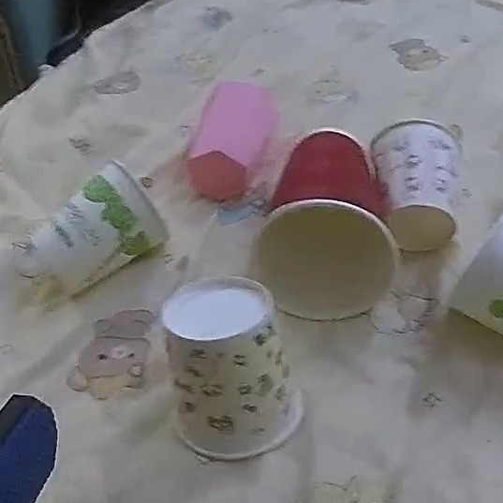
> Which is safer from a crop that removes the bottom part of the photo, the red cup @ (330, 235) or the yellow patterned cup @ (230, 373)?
the red cup
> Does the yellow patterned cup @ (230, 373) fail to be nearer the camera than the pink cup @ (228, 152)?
no
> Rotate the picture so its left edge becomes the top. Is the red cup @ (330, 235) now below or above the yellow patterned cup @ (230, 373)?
below
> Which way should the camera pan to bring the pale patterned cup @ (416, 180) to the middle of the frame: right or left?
right
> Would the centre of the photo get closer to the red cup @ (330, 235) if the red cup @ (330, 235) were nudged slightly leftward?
yes
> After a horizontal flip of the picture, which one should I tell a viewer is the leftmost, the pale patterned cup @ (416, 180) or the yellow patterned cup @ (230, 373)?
the pale patterned cup
